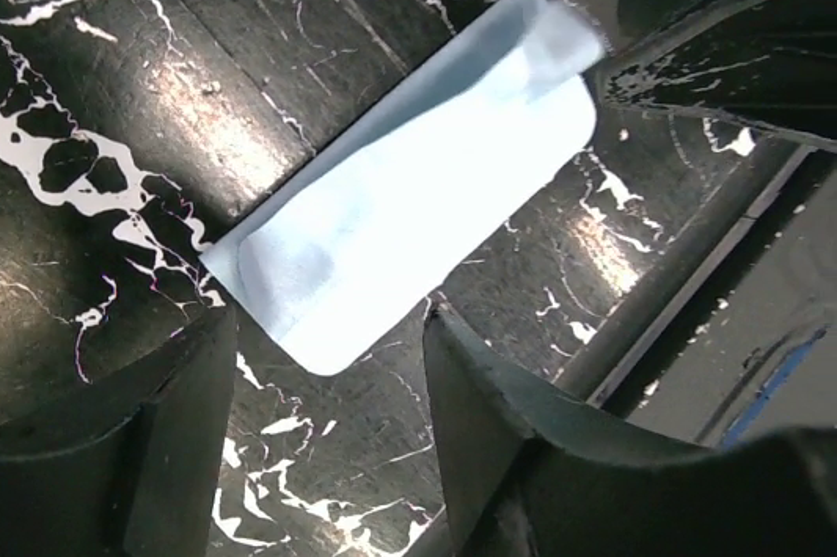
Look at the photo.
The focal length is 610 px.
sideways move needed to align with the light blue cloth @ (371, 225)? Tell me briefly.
Looks like 1.3 cm right.
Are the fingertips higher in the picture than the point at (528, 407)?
Yes.
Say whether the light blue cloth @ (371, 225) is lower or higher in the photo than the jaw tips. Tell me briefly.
The light blue cloth @ (371, 225) is higher in the photo.
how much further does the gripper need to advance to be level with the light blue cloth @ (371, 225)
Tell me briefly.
Estimated 5.1 cm.
